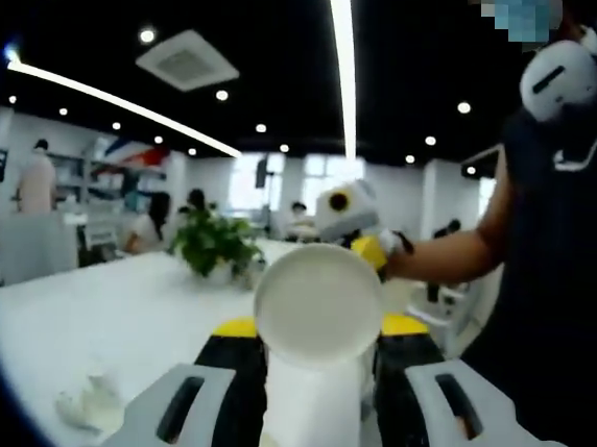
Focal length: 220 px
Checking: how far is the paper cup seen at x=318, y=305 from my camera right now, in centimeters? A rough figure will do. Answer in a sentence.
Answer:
Relative to the camera, the paper cup seen at x=318, y=305 sits at a depth of 9 centimeters.
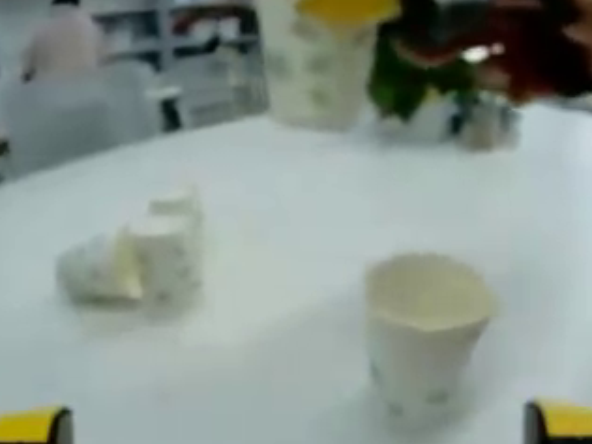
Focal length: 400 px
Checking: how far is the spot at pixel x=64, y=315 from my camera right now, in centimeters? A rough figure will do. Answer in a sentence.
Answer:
Relative to the camera, the spot at pixel x=64, y=315 sits at a depth of 35 centimeters.
